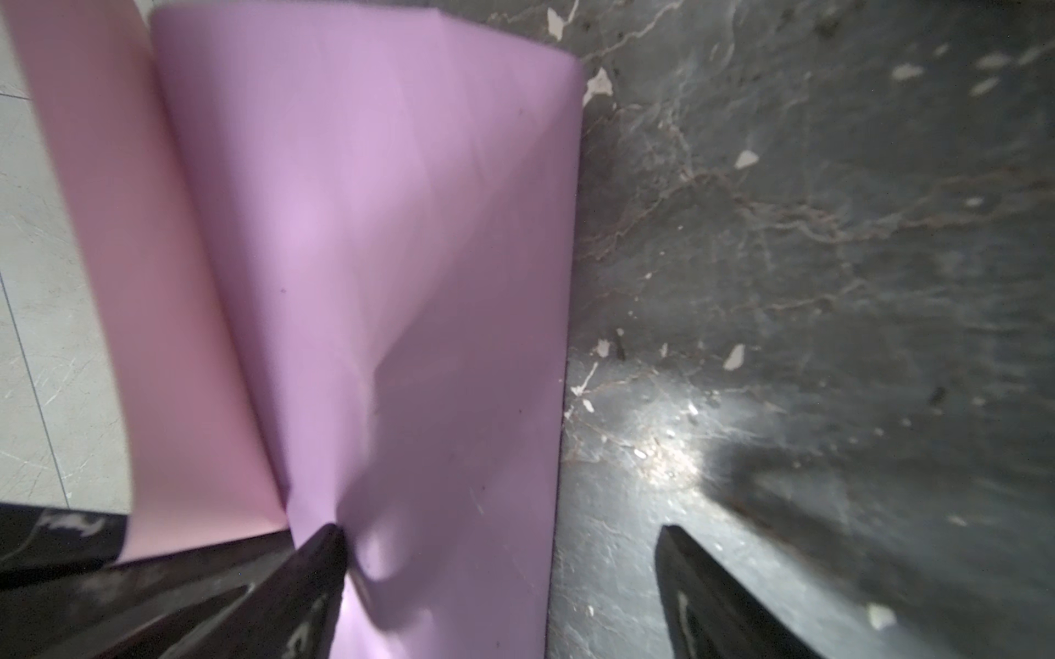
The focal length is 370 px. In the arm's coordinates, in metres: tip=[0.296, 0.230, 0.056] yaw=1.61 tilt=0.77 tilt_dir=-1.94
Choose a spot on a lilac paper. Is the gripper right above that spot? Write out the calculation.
Lilac paper: at (379, 133)
Where the gripper would land: (592, 462)
Error right in the image ≈ -0.009 m
Error up in the image ≈ 0.087 m
Image right, in the arm's axes = (cos(yaw), sin(yaw)) = (cos(1.61), sin(1.61)) = (-0.039, 0.999)
Image up, in the arm's axes = (-sin(yaw), cos(yaw)) = (-0.999, -0.039)
Move = error right × image right + error up × image up = -0.009 × (-0.039, 0.999) + 0.087 × (-0.999, -0.039) = (-0.087, -0.012) m
Target = tip + move = (0.296, 0.230) + (-0.087, -0.012) = (0.209, 0.218) m
Length of the move = √((-0.087)² + (-0.012)²) = 0.088 m
Lined up (within 0.02 m)? 0.088 ≥ 0.02, so no
